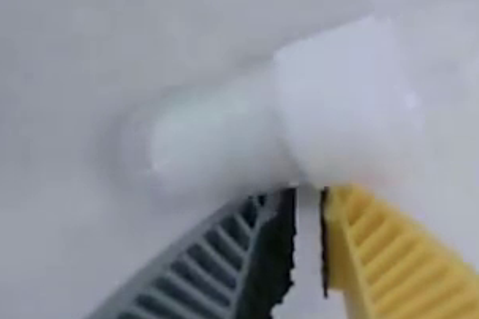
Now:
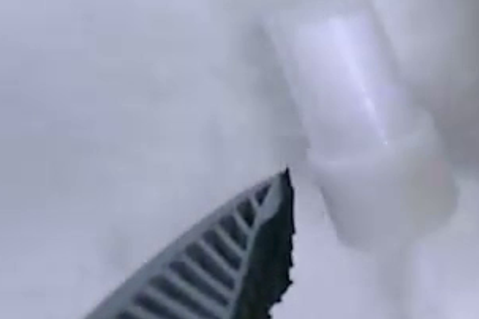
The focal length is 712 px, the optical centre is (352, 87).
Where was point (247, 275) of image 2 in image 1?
on the gripper
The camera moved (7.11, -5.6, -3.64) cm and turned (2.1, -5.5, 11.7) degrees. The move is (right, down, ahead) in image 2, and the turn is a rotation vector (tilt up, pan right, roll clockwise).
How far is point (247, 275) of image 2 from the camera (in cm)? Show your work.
In image 1: it moves with the camera, so can't triangulate
Depth ≈ 10.5 cm
